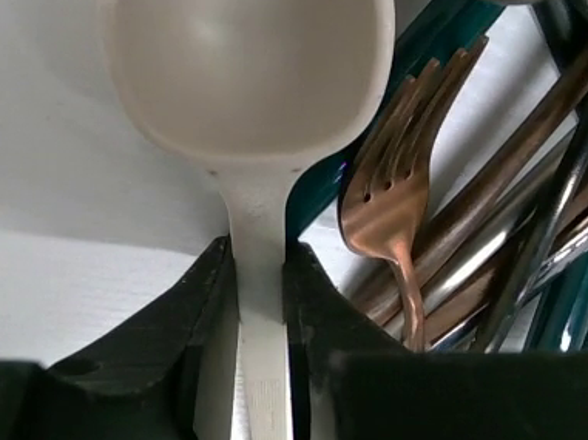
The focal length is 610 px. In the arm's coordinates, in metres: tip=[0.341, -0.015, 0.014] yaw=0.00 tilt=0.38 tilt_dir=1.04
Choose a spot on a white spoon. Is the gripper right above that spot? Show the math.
White spoon: pixel (246, 0)
Where the gripper would land: (260, 251)
Error right in the image ≈ -0.003 m
Error up in the image ≈ 0.065 m
Image right, in the arm's axes = (cos(yaw), sin(yaw)) = (cos(0.00), sin(0.00)) = (1.000, 0.000)
Image up, in the arm's axes = (-sin(yaw), cos(yaw)) = (0.000, 1.000)
Move = error right · image right + error up · image up = -0.003 · (1.000, 0.000) + 0.065 · (0.000, 1.000) = (-0.003, 0.065) m
Target = tip + move = (0.341, -0.015) + (-0.003, 0.065) = (0.338, 0.050) m
Distance to move = √((-0.003)² + 0.065²) = 0.065 m
Lined up (within 0.02 m)? 0.065 ≥ 0.02, so no
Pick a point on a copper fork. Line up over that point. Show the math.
Copper fork: pixel (388, 192)
Where the gripper would land: (260, 251)
Error right in the image ≈ 0.028 m
Error up in the image ≈ 0.020 m
Image right, in the arm's axes = (cos(yaw), sin(yaw)) = (cos(0.00), sin(0.00)) = (1.000, 0.000)
Image up, in the arm's axes = (-sin(yaw), cos(yaw)) = (0.000, 1.000)
Move = error right · image right + error up · image up = 0.028 · (1.000, 0.000) + 0.020 · (0.000, 1.000) = (0.028, 0.020) m
Target = tip + move = (0.341, -0.015) + (0.028, 0.020) = (0.369, 0.005) m
Distance to move = √(0.028² + 0.020²) = 0.034 m
Lined up before moving (within 0.02 m)? 0.034 ≥ 0.02, so no
